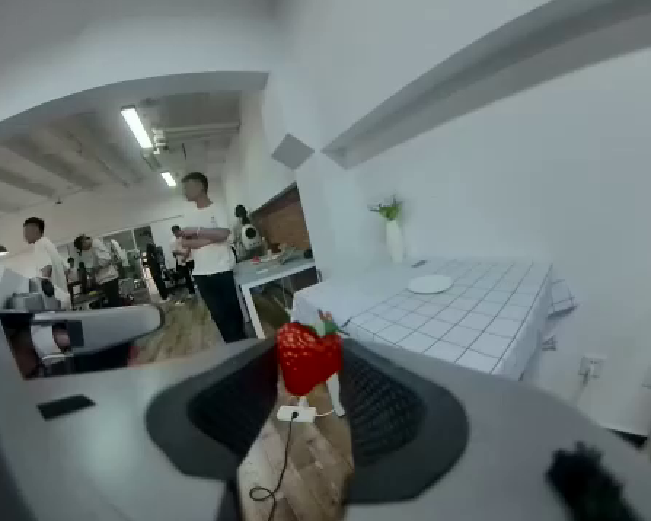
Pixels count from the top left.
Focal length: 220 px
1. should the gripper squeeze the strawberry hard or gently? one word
Gently
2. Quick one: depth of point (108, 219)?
About 440.4 cm.
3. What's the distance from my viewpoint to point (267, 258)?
It's 240.6 cm away.
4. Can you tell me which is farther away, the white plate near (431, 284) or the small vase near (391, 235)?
The small vase is more distant.
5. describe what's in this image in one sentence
A gripper holds a red strawberry near a table with a white plate and a vase of greenery, while several people stand around in the room behind.
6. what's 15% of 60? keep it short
It's 9
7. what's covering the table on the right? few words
a white checkered tablecloth
